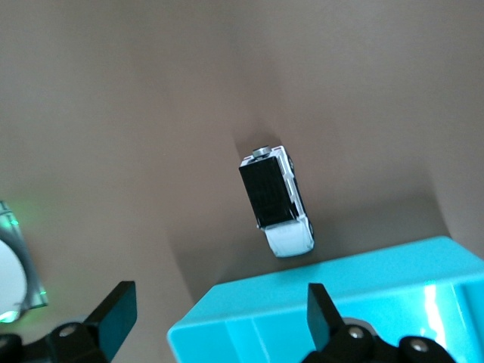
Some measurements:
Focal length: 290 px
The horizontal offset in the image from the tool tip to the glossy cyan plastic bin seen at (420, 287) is 0.16 m to the right.
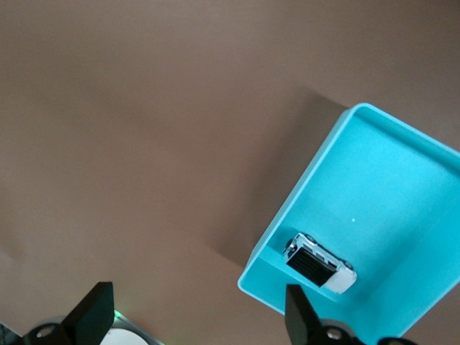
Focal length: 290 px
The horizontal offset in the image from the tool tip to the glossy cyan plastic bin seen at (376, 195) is 0.27 m to the right.
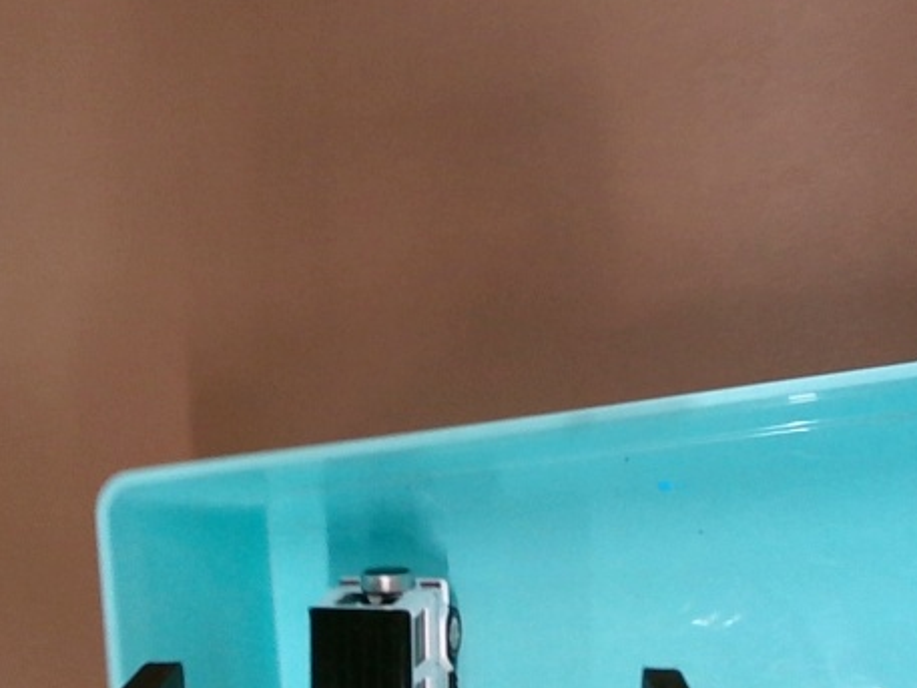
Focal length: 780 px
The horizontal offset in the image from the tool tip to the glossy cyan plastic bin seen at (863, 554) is 0.17 m to the right.
